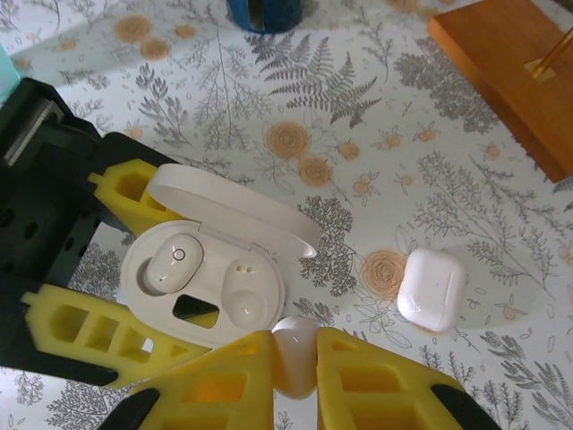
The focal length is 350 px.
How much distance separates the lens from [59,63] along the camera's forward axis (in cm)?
34.9

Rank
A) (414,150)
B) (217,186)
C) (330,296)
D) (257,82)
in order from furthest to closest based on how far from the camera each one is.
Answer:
(257,82) → (414,150) → (330,296) → (217,186)

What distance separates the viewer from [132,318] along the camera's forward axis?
0.391 feet

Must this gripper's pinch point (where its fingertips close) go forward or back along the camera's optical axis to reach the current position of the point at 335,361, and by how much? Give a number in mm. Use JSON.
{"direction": "back", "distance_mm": 21}

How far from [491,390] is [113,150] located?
0.934 feet

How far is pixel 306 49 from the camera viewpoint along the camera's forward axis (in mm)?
369

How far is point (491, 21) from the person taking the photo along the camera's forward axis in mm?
372

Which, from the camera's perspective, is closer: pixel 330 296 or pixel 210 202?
pixel 210 202

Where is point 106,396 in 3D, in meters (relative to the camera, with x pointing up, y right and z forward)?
(-0.124, -0.125, 0.237)

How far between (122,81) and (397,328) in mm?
339

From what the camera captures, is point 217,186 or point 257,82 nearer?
point 217,186

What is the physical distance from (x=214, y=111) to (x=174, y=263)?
24.6 cm

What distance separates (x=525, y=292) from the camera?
276 mm

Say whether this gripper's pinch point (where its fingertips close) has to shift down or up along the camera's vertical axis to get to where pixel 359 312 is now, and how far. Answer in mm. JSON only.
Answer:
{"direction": "down", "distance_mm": 38}

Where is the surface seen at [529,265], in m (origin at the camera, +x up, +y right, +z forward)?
(-0.042, 0.198, 0.285)

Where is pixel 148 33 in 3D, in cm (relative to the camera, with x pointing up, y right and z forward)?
(19.3, -15.1, 37.0)

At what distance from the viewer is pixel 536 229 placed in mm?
298

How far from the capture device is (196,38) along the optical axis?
370 mm

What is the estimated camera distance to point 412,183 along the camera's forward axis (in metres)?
0.311

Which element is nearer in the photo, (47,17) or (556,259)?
(556,259)

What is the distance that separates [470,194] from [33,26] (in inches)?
18.62

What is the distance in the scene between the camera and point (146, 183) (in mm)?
136

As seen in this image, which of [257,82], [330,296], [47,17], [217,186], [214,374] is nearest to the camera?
[214,374]

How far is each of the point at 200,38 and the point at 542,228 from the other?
1.240 feet

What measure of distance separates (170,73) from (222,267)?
29.3 cm

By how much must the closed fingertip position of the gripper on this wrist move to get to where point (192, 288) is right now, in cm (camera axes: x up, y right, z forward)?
(1.0, -3.5, 2.8)

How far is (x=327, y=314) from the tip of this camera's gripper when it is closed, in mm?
178
